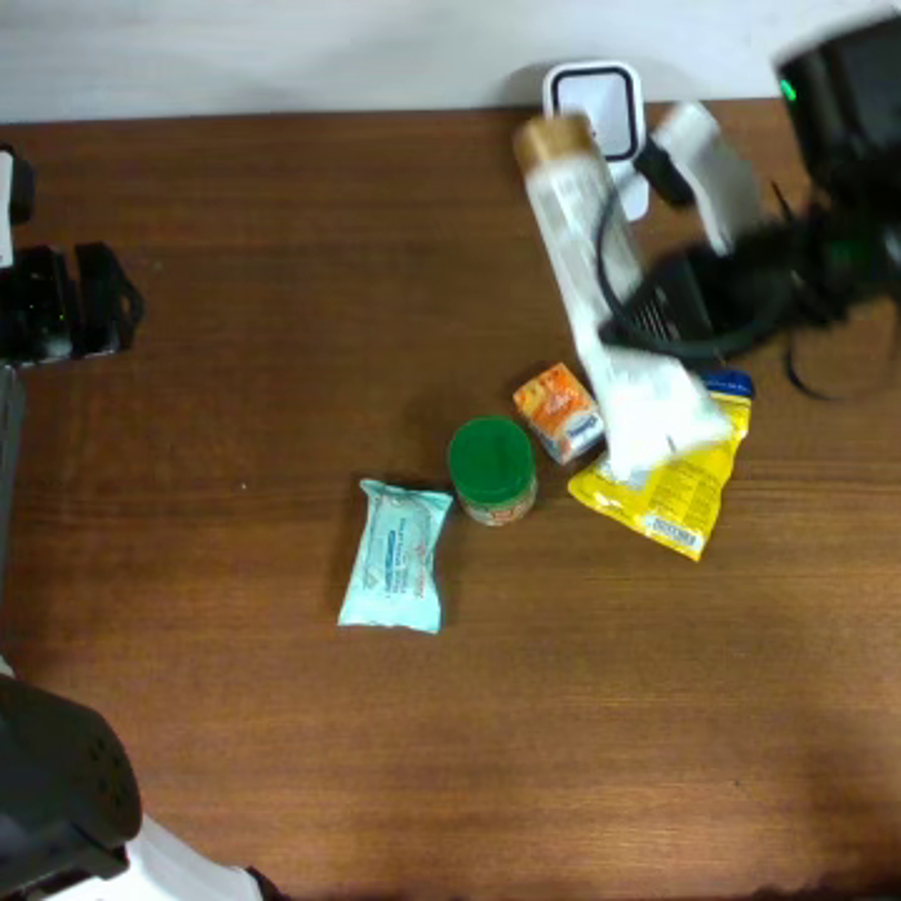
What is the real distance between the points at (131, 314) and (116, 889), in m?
0.37
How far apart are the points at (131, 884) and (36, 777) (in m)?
0.11
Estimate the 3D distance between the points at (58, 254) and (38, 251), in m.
0.01
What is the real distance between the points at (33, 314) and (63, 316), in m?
0.02
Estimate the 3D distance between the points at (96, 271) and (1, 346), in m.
0.07
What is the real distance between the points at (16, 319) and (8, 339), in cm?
1.2
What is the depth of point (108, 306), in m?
0.69
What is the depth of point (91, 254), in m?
0.69
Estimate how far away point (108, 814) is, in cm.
47.2
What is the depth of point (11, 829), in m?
0.46
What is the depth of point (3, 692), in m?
0.42
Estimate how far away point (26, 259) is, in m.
0.67
